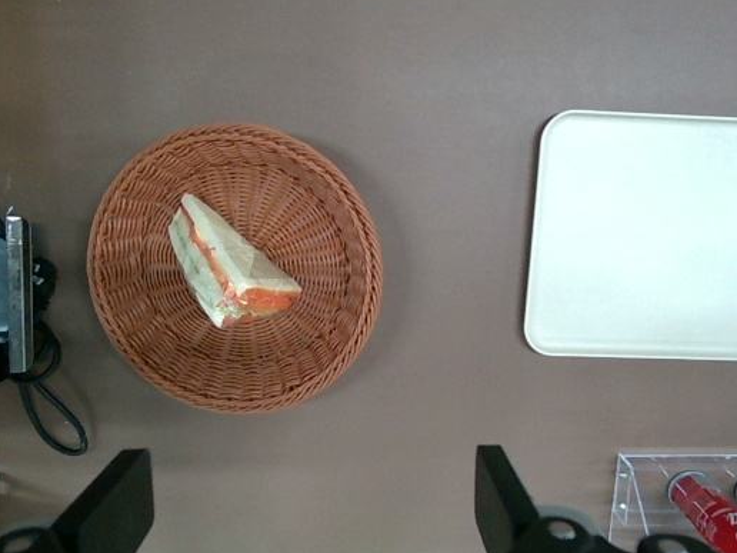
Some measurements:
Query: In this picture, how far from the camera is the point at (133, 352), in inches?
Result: I'd estimate 22.6 in.
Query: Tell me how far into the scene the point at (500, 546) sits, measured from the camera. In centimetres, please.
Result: It's about 11.9 cm away.
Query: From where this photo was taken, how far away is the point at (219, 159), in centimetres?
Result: 56.0 cm.
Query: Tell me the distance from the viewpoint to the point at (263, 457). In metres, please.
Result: I'd estimate 0.657 m.
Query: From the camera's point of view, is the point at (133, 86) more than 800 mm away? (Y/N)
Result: N.
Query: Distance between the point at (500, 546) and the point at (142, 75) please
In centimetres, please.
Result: roughly 58.2 cm
